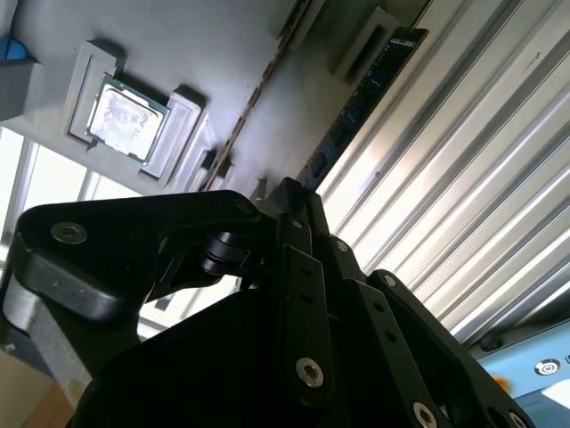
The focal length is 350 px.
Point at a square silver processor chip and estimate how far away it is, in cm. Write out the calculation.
Position in the image: (126, 122)
Edges: (93, 103), (158, 135)
Apparent size = √((158 - 93)² + (135 - 103)²) = 72 px
True size ≈ 3.7 cm
Distance = focal length · true size / apparent size = 350 · 3.7 / 72 = 18.0 cm
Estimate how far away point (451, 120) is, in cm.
20.7
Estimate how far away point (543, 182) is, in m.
0.225
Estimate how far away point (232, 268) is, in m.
0.109
